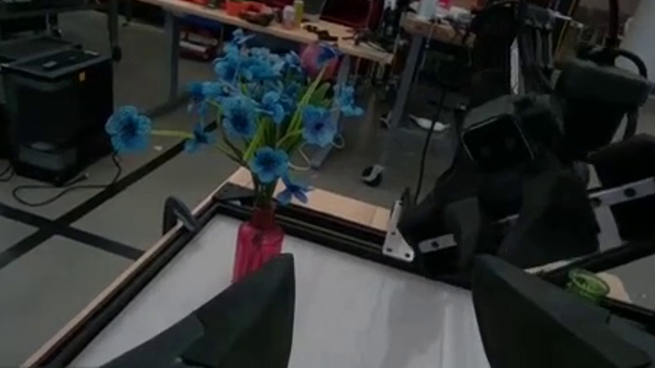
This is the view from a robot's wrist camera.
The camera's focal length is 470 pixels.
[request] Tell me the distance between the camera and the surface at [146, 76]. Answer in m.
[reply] 3.82 m
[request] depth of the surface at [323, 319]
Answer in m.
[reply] 0.62 m
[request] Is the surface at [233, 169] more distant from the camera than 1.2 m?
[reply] yes
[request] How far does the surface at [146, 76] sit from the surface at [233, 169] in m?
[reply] 1.55 m
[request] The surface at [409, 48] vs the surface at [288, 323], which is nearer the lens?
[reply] the surface at [288, 323]
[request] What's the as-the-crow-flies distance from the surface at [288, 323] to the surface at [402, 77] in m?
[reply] 2.89 m
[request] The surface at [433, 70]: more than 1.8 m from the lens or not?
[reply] yes
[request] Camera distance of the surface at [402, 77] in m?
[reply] 2.87 m
